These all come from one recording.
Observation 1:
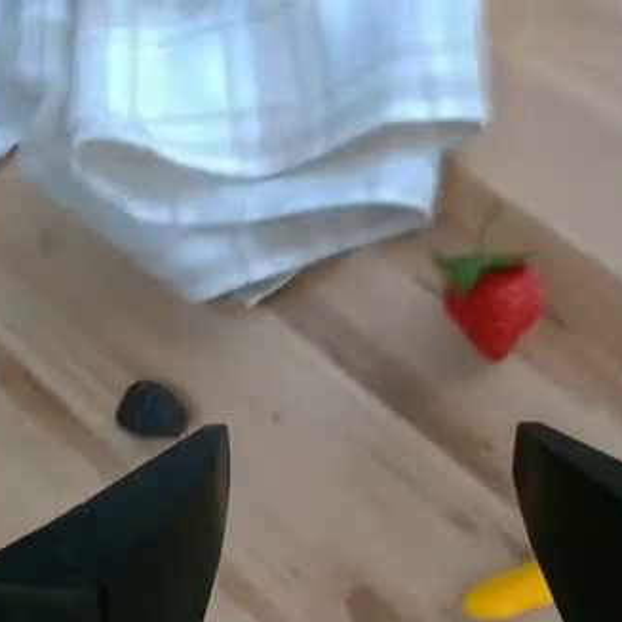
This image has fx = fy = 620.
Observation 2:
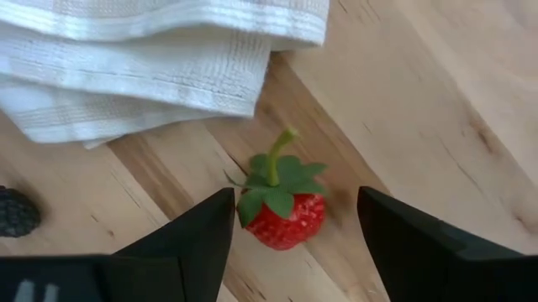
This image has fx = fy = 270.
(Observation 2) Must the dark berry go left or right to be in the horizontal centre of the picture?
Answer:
right
